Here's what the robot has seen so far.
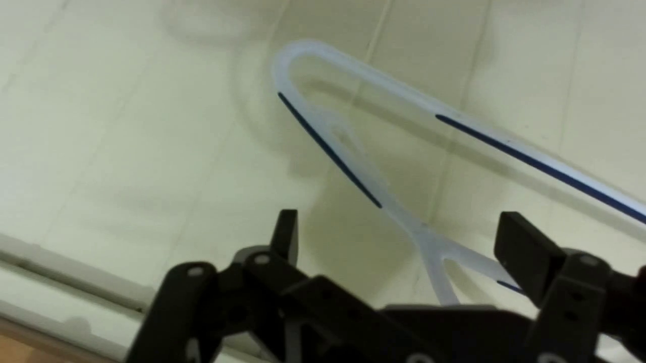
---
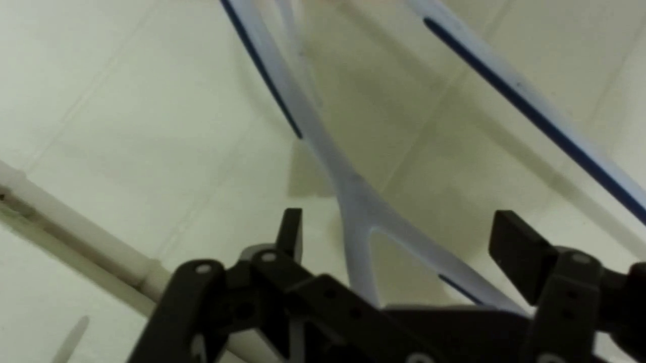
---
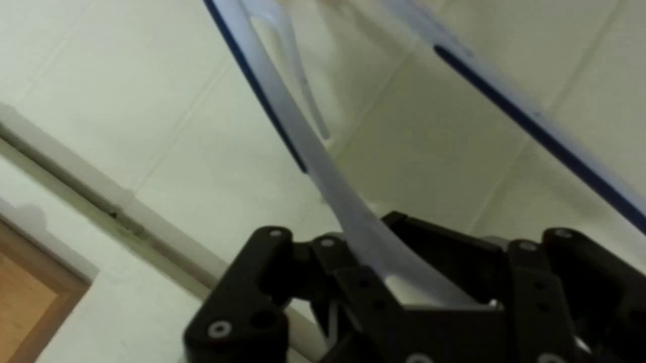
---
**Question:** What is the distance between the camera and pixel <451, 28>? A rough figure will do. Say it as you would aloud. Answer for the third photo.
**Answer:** two hundred eighteen millimetres

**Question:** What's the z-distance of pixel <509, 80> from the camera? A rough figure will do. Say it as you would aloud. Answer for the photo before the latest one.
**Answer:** two hundred thirty-five millimetres

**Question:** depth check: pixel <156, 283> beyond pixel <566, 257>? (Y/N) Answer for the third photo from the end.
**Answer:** Y

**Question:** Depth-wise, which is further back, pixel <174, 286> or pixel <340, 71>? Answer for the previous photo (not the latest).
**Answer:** pixel <340, 71>

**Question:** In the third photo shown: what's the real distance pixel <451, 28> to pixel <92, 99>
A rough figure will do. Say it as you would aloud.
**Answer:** two hundred eleven millimetres

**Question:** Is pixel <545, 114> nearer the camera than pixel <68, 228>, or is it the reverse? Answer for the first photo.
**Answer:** pixel <68, 228>

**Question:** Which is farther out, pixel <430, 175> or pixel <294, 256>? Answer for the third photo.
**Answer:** pixel <430, 175>

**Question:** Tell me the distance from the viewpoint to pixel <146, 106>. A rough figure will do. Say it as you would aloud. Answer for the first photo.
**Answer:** two hundred eighty-nine millimetres

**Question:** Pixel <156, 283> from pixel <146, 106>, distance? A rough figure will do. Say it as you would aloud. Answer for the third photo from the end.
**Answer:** one hundred thirty-five millimetres

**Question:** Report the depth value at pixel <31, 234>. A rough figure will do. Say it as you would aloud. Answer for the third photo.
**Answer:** one hundred eighty-one millimetres

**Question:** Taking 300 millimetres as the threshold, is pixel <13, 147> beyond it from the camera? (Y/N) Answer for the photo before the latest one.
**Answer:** N

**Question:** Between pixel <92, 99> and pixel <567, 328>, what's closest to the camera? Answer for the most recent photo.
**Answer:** pixel <567, 328>

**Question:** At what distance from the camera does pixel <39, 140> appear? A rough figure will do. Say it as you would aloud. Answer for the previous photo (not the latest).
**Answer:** one hundred ninety-nine millimetres

